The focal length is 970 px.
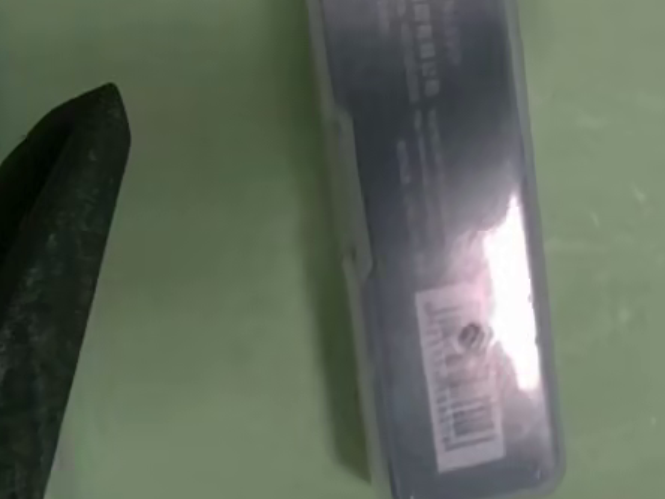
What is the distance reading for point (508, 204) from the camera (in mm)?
170

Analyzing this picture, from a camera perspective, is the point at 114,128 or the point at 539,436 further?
the point at 539,436

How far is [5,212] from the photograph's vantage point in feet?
0.32

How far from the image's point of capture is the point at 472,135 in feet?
0.54

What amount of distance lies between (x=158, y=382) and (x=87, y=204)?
0.08 m

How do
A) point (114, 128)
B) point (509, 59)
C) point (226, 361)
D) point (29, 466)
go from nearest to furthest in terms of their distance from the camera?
point (29, 466), point (114, 128), point (509, 59), point (226, 361)

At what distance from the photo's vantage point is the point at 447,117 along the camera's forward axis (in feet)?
0.54

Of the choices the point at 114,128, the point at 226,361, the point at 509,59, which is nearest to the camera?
the point at 114,128

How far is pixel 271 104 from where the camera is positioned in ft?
0.58

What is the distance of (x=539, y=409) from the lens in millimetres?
181

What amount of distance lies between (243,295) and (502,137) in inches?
2.22

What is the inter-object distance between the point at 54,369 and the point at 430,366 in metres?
0.09

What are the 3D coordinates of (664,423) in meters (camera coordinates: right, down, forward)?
(0.070, 0.036, 0.204)

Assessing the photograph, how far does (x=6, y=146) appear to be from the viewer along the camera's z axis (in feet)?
0.56

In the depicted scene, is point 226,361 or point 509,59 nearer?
point 509,59

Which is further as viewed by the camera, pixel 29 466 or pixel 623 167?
pixel 623 167

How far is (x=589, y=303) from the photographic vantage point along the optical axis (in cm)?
19.5

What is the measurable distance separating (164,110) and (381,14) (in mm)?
43

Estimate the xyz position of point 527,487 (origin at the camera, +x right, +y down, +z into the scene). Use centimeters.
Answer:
(3.7, 4.4, 18.5)

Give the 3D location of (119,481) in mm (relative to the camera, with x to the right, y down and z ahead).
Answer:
(-39, 43, 189)

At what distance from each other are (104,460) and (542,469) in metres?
0.08

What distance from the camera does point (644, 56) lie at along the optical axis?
0.601 ft

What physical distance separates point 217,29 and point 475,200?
5.5 centimetres
